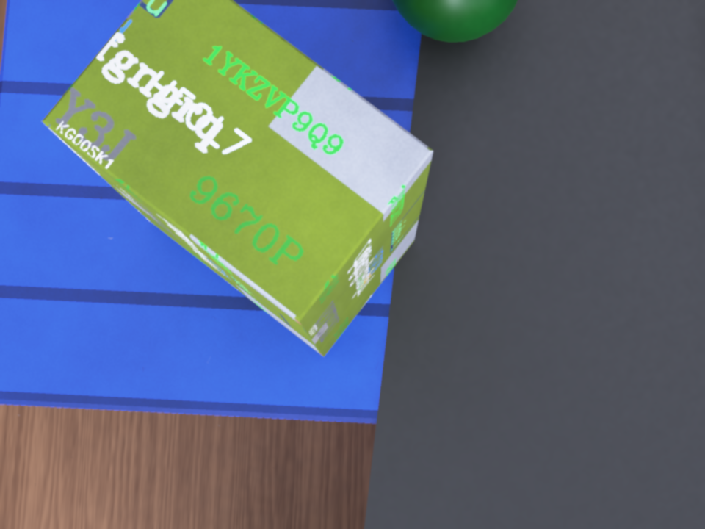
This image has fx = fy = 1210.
(1) The box at [250, 159] — depth, in centimeters? Reply in plain English.
Solution: Depth: 34.8 cm.
(2) The spot at [266, 437] — depth, in centimeters? Reply in plain English.
Solution: Depth: 135.6 cm.
(3) The spot at [268, 242] — depth, in centimeters? Reply in plain English.
Solution: Depth: 34.4 cm.
(4) The spot at [337, 306] — depth, in centimeters? Reply in plain English.
Solution: Depth: 40.9 cm.
(5) The spot at [357, 38] — depth, in centimeters? Reply in plain English.
Solution: Depth: 53.0 cm.
(6) The spot at [142, 16] — depth, in centimeters? Reply in plain English.
Solution: Depth: 35.4 cm.
(7) For this image, determine the depth of the spot at [352, 251]. (Unit: centimeters) Reply in plain English.
Solution: I'd estimate 34.4 cm.
